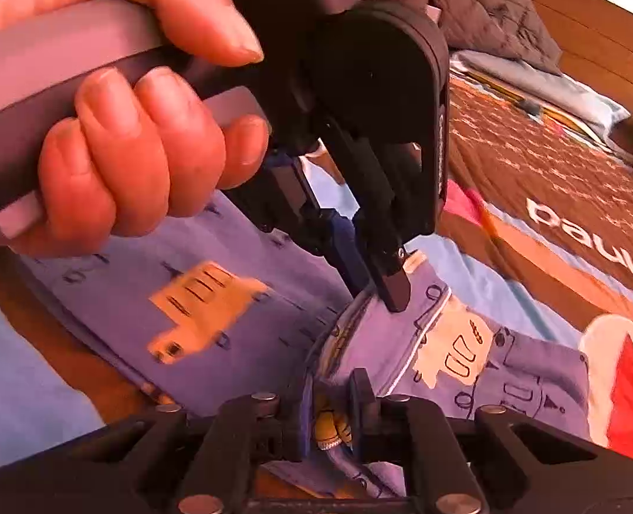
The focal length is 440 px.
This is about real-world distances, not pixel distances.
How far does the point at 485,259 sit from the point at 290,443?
0.333 meters

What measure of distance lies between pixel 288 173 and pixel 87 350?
11.9 centimetres

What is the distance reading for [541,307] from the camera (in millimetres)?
336

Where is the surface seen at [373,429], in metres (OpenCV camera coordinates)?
(0.012, 0.038, 0.090)

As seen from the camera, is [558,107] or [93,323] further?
[558,107]

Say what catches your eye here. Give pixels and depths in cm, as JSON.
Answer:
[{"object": "dark puffy jacket", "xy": [473, 4], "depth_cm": 122.7}, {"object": "pants", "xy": [207, 297], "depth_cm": 22.4}]

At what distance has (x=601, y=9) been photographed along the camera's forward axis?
1.299 m

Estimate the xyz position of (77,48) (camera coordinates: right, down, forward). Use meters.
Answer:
(-0.056, -0.049, 0.083)

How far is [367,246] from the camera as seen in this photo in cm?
18.0

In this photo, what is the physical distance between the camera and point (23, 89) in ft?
0.244

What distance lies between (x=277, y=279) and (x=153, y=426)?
178 millimetres

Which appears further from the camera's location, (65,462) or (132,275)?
(132,275)

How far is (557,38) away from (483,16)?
45.8cm

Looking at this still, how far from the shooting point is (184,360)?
7.33 inches

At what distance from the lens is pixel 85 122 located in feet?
0.278

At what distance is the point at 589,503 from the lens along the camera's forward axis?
0.161 feet

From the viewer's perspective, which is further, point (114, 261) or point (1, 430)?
point (114, 261)

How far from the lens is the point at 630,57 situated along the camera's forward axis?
1.291 metres
